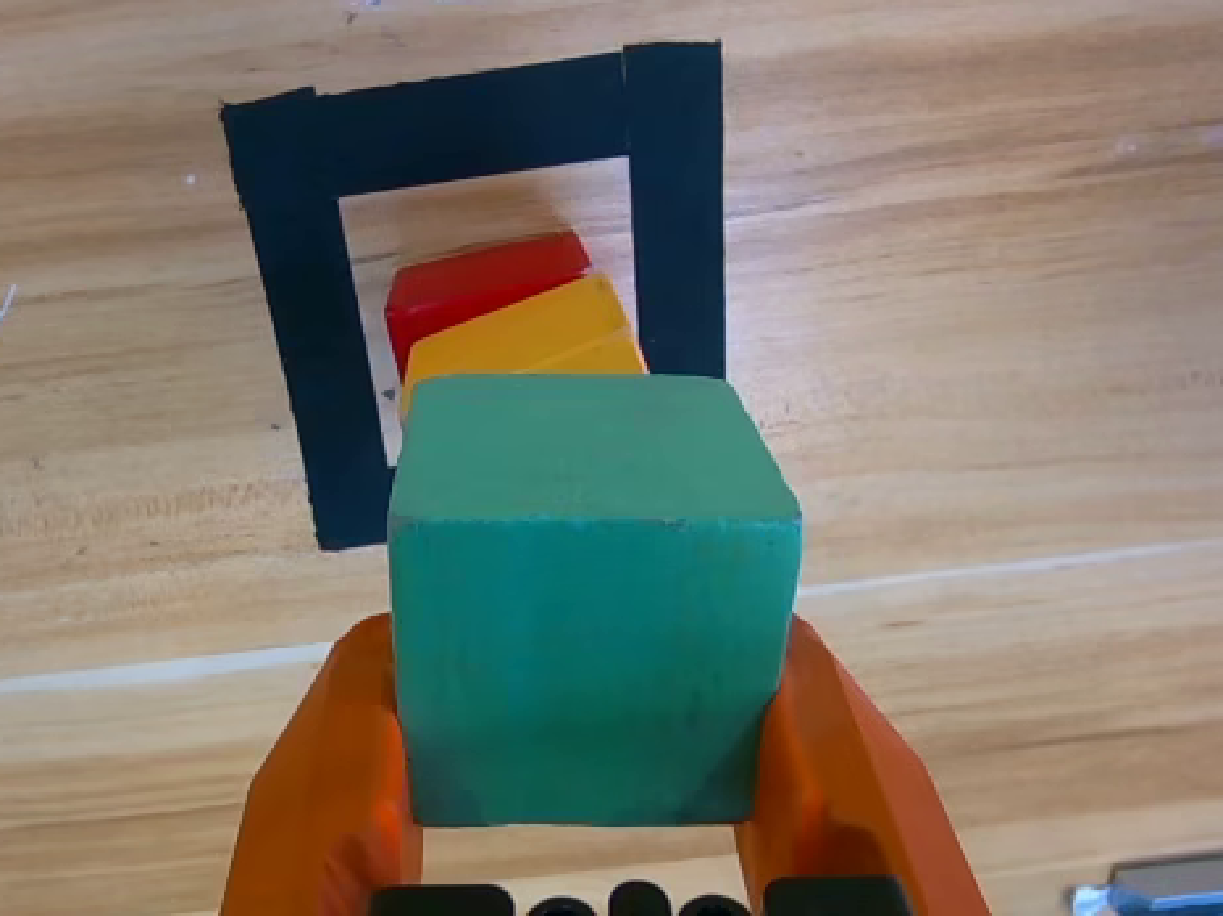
Operator: How wide is the green cube located at 595,598, so I know how far to open the claw? Use mm. Answer in JSON.
Robot: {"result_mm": 39}
Operator: Estimate the camera's range to the green cube located at 595,598. Use mm. Answer in JSON.
Robot: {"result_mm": 101}
